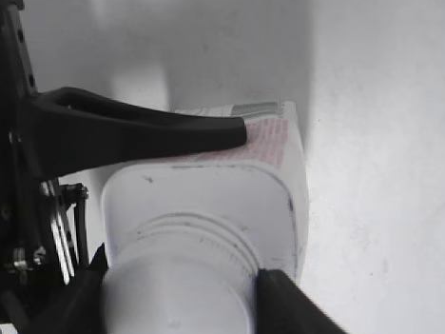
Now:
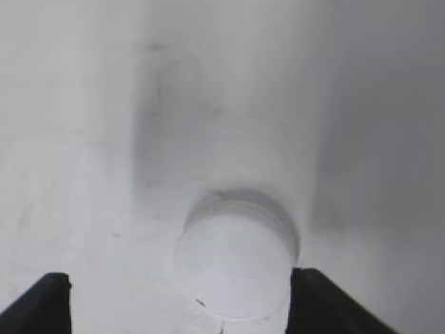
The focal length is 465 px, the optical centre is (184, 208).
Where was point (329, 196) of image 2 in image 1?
out of view
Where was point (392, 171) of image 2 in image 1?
out of view
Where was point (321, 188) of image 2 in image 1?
out of view
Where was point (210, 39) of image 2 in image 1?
out of view
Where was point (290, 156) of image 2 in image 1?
out of view
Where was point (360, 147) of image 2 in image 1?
out of view
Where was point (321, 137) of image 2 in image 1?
out of view
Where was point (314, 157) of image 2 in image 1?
out of view
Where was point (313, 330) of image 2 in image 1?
on the gripper
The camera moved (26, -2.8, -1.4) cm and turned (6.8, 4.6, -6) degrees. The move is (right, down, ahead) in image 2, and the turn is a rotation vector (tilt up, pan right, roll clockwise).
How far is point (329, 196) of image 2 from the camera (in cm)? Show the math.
In image 1: out of view, so can't triangulate
Estimated depth ≈ 13.6 cm
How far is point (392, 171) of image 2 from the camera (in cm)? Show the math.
In image 1: out of view, so can't triangulate
Estimated depth ≈ 12.9 cm
